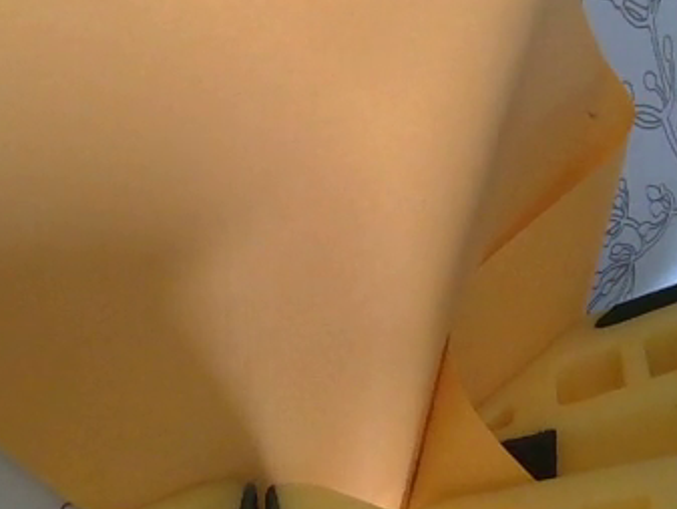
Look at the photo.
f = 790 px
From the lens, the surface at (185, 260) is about 8.0cm away.
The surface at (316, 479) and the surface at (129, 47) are 6.0cm apart.
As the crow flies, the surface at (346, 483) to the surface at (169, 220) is 4.8cm.
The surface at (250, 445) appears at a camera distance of 9.3cm.
